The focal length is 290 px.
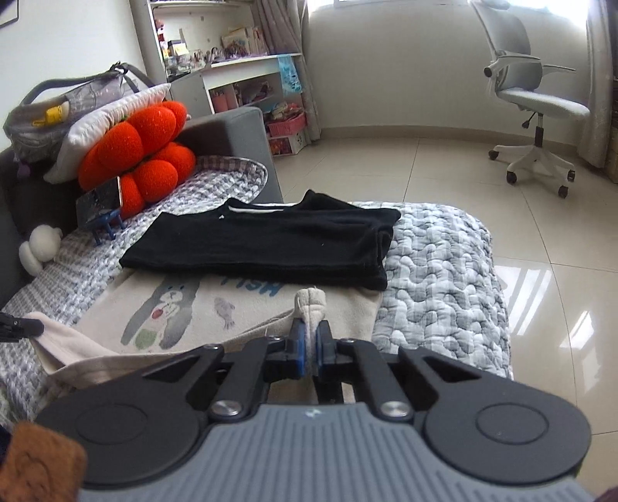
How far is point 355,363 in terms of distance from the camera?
0.276ft

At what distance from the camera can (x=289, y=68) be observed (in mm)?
1565

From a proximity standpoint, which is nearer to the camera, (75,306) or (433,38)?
(75,306)

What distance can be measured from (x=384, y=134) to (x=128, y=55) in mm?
1784

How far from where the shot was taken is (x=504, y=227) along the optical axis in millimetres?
924

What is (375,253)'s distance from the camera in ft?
0.891

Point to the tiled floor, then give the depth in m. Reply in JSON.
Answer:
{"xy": [541, 270], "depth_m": 0.714}

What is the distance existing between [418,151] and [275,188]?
1163 mm

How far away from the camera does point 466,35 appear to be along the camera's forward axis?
1252 mm

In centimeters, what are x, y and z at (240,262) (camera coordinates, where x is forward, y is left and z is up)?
(32.0, 8.0, -0.7)

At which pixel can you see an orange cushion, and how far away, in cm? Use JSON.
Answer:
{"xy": [142, 154], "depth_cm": 61.4}

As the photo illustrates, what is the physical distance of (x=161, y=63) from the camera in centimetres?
107.4

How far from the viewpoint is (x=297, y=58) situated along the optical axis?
1.688m

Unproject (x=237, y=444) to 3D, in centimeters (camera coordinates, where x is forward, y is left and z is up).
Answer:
(4.5, 1.4, -3.6)

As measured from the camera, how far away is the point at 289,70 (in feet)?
5.140

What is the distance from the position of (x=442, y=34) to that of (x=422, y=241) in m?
1.920

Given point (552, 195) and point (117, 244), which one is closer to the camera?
point (117, 244)

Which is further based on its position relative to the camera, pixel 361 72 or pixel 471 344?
pixel 361 72

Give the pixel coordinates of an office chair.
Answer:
[537, 115]

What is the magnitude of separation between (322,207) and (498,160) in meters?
1.583
